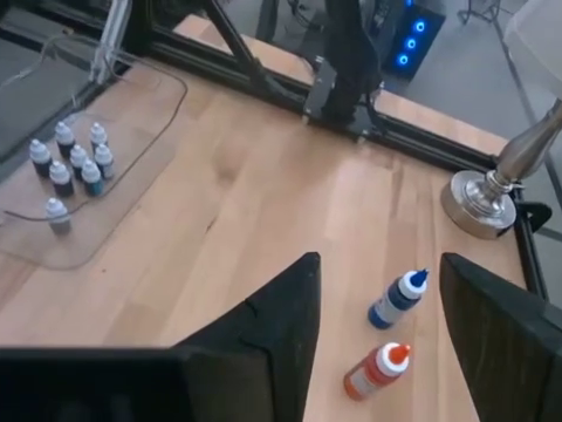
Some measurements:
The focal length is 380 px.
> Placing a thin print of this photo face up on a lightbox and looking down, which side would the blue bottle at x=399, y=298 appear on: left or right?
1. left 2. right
2.
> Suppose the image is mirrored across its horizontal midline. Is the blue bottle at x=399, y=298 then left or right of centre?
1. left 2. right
2.
